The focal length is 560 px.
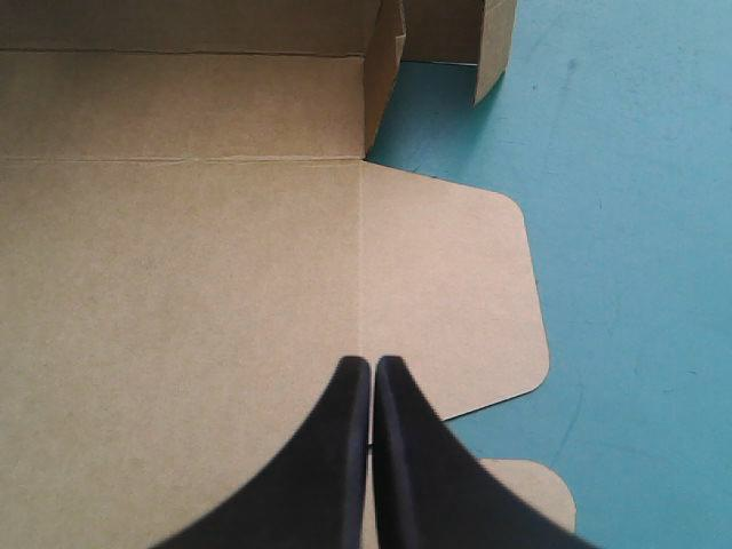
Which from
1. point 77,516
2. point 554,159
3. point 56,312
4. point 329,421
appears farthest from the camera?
point 554,159

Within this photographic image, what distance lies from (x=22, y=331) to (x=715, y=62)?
477 mm

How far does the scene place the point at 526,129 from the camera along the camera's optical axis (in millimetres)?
375

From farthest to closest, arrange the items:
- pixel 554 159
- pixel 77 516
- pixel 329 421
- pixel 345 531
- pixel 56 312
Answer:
pixel 554 159
pixel 56 312
pixel 77 516
pixel 329 421
pixel 345 531

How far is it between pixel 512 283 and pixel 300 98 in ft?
0.63

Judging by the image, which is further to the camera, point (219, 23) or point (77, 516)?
point (219, 23)

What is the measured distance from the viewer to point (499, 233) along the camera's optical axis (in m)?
0.33

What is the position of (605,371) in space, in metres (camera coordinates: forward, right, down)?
(0.291, 0.123, 0.063)

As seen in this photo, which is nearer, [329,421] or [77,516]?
[329,421]

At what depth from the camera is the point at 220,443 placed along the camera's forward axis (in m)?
0.27

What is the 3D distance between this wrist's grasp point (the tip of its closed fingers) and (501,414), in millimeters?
178

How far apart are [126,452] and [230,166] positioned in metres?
0.18

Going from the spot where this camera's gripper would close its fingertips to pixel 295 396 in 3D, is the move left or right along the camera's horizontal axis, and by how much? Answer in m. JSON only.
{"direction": "left", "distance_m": 0.036}

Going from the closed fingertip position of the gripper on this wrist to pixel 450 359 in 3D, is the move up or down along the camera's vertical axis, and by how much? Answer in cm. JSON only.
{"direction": "down", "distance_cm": 2.6}

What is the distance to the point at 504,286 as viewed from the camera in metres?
0.32

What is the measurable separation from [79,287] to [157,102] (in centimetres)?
14.3

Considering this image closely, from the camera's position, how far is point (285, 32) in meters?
0.40

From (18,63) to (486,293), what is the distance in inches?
14.46

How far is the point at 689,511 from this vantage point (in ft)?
0.84

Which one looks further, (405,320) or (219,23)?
(219,23)

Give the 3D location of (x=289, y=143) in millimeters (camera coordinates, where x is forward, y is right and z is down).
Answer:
(371, -49, -69)

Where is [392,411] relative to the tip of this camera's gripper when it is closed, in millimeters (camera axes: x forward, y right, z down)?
(-28, 3, -5)

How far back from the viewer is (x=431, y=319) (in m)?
0.31

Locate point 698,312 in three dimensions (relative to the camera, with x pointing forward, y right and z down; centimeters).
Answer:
(30.7, 18.0, 3.5)

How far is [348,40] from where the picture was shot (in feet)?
1.31

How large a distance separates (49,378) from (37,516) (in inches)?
2.59

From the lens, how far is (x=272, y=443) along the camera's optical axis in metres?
0.27
